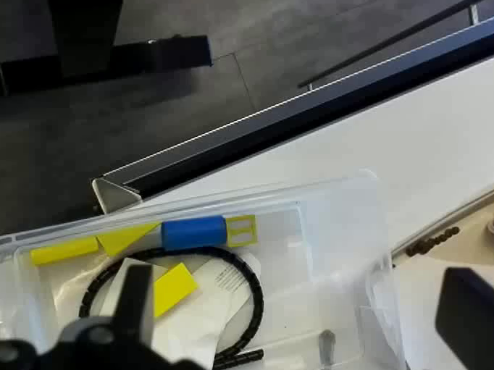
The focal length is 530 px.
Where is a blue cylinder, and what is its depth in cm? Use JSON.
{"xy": [195, 233], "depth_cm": 51.8}
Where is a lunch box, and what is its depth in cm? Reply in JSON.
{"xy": [333, 288], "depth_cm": 58.4}
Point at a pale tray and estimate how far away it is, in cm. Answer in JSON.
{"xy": [474, 219], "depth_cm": 60.3}
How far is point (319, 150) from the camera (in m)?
0.574
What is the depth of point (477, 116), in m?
0.610
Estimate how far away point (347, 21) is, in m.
1.504
